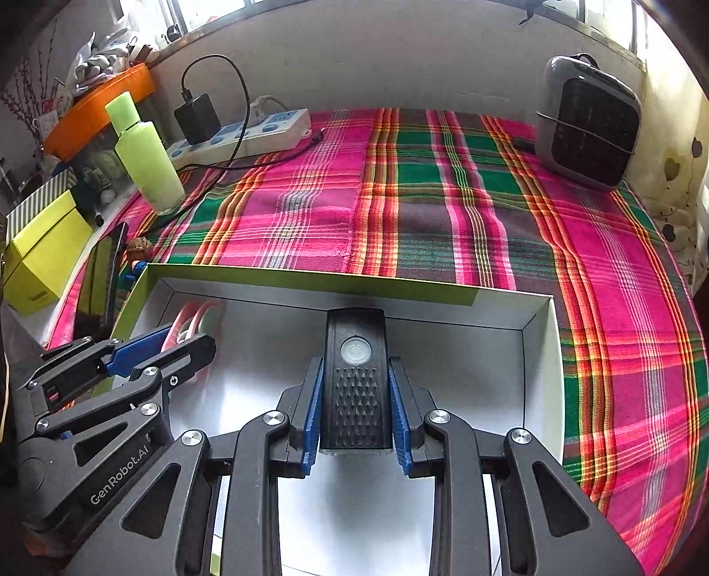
Q1. Please estimate how far the spot at (420, 263) lies from the spot at (202, 122). I need it in inches. Answer in a sentence.
A1. The spot at (420, 263) and the spot at (202, 122) are 13.3 inches apart.

Q2. What depth would a depth sensor at the camera report for the spot at (301, 243) (inches)? Answer in a sentence.
A2. The distance from the camera to the spot at (301, 243) is 7.2 inches.

Q3. Which is farther out, the spot at (387, 80) or the spot at (563, 172)? Answer in a sentence.
A3. Looking at the spot at (387, 80) and the spot at (563, 172), the one further back is the spot at (387, 80).

Q4. How far is the spot at (195, 381) from the spot at (563, 172) (inches)? Answer in a sentence.
A4. The distance from the spot at (195, 381) to the spot at (563, 172) is 14.2 inches.

Q5. Please estimate how far the spot at (301, 243) lies from the spot at (387, 80). I need it in inches. Answer in a sentence.
A5. The real-world distance between the spot at (301, 243) and the spot at (387, 80) is approximately 13.8 inches.

Q6. how far away is the spot at (420, 263) from the camera in this shot
I need it in inches. Answer in a sentence.
A6. Judging by eye, the spot at (420, 263) is 6.4 inches from the camera.

